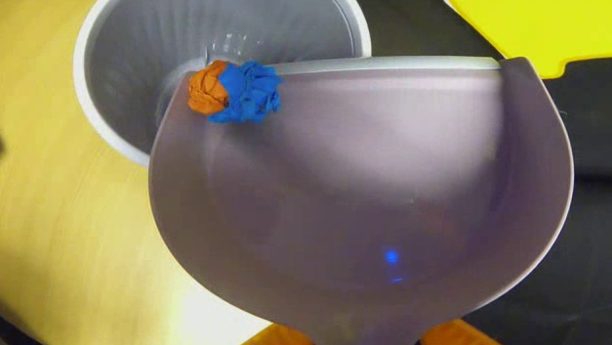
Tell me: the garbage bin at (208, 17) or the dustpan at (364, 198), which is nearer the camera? The dustpan.
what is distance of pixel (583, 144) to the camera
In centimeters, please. Approx. 29.6 cm.
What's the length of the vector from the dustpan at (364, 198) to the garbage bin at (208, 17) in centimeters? Approx. 27.9 cm.
